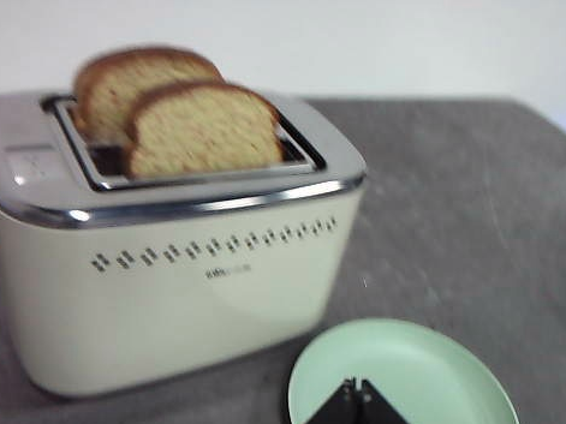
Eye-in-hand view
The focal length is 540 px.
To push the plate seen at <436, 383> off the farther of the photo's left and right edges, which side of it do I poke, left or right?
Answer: right
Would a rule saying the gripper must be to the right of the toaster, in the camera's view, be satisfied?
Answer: yes
